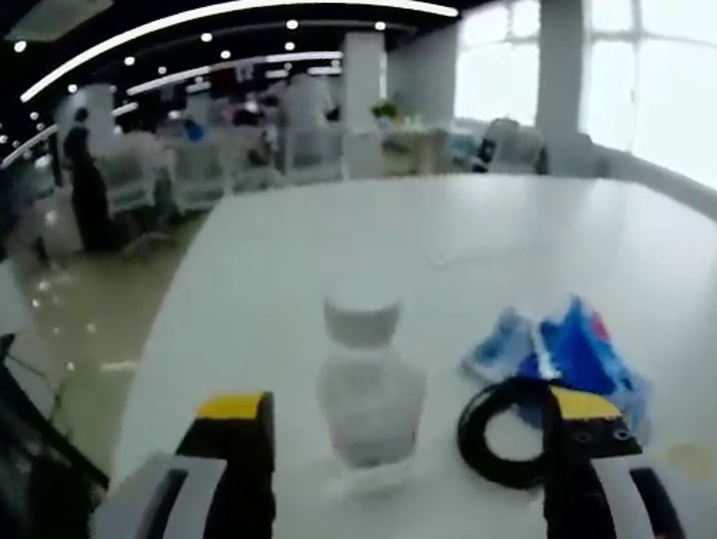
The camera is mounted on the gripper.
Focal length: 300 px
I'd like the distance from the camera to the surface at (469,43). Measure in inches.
Maybe 133 inches.
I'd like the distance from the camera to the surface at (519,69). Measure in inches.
Maybe 106 inches.
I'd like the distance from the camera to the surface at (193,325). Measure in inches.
Maybe 15 inches.
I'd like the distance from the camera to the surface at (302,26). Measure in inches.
Maybe 159 inches.
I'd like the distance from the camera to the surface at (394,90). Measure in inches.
Maybe 230 inches.
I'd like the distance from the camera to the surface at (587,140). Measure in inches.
Maybe 50 inches.
